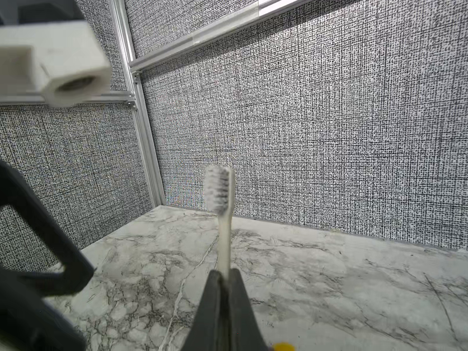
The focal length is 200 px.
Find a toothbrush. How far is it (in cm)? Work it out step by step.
Pixel: (221, 173)
Edges: (217, 270), (220, 167)
Size in pixels = sqrt((220 - 217)^2 + (270 - 167)^2) = 103 px
Real size ≈ 4.1 cm
Depth = focal length * real size / size in pixels = 200 * 4.1 / 103 = 8.0 cm
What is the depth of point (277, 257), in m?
0.40
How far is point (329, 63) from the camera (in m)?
0.39
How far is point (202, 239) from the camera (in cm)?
49.7
